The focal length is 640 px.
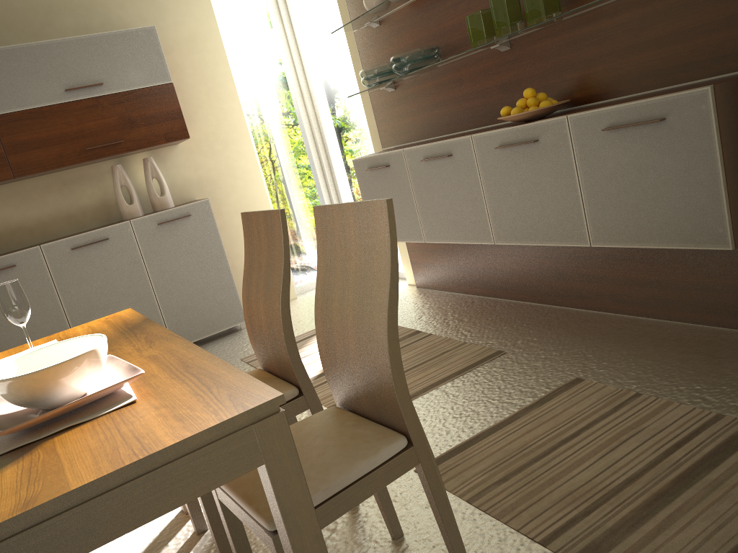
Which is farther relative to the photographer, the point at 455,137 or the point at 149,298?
the point at 149,298

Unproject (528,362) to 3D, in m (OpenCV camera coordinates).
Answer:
(0.73, 0.39, 2.91)

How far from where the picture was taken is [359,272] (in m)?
1.56

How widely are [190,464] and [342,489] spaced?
49 centimetres

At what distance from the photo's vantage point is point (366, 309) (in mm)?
1529

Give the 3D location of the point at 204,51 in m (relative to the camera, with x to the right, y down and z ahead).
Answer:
(-1.26, -1.73, 4.91)

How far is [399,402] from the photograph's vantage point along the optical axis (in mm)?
1484

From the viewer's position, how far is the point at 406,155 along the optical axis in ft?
12.1

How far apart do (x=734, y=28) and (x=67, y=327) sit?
4.03 m

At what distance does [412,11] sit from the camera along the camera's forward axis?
3.76 meters

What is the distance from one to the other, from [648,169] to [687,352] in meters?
0.78

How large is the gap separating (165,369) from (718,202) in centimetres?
190

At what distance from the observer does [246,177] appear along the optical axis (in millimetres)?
5140

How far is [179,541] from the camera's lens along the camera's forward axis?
2.20 m

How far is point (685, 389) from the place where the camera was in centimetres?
232

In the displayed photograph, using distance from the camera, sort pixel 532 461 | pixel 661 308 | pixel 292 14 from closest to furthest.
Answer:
pixel 532 461
pixel 661 308
pixel 292 14

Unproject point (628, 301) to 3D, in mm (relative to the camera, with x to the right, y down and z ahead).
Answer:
(1266, 121, 3115)

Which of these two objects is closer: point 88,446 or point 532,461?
point 88,446

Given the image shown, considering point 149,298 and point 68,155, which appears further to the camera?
point 149,298

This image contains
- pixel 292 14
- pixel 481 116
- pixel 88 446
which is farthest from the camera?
pixel 292 14

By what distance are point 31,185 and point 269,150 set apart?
1824 mm

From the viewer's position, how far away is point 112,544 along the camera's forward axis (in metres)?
2.29

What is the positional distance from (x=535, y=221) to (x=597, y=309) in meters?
0.67
